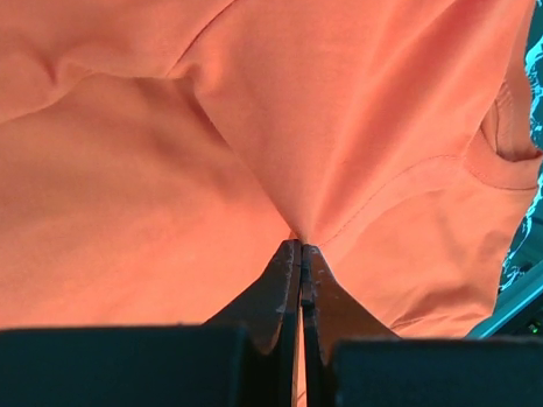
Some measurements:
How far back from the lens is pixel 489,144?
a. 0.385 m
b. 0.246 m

b. 0.246 m

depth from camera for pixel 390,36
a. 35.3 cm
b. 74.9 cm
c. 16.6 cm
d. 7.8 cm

c. 16.6 cm

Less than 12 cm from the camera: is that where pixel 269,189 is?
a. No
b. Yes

a. No

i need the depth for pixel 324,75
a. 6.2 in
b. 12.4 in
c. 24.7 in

a. 6.2 in

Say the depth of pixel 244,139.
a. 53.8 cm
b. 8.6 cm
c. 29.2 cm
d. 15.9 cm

d. 15.9 cm

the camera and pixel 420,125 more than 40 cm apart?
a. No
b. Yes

a. No

